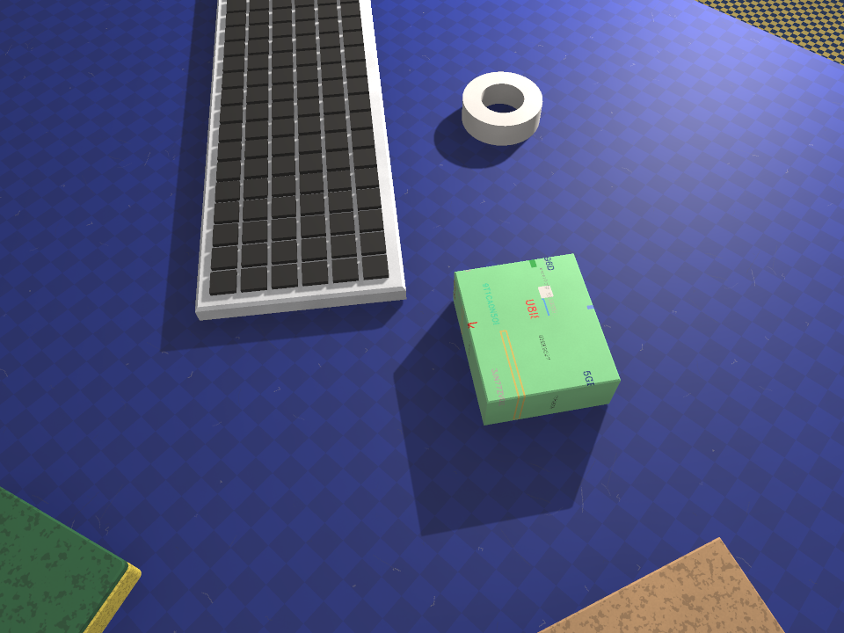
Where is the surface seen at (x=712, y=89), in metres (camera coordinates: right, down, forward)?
(0.228, -0.178, 0.541)

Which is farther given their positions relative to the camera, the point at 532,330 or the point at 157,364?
the point at 157,364

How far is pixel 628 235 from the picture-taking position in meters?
0.465

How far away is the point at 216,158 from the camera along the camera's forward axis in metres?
0.489

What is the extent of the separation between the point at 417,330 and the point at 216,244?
142 mm

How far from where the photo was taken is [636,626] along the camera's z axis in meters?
0.264

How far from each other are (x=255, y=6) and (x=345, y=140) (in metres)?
0.180

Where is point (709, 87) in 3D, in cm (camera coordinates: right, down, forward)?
(22.6, -18.0, 54.2)

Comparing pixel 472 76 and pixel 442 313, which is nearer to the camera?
pixel 442 313

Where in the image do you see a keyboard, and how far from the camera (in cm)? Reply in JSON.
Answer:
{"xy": [296, 163], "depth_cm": 48.5}

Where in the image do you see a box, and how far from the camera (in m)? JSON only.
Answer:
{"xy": [533, 339], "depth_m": 0.387}

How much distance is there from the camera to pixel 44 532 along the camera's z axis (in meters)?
0.341

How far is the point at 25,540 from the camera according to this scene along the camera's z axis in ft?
1.111

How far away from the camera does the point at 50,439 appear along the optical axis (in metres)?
0.393

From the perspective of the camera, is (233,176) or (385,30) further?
(385,30)

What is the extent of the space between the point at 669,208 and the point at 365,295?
220 mm

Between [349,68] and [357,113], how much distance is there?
2.05 inches

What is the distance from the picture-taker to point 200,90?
54.9cm

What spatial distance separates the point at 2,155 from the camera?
514 millimetres
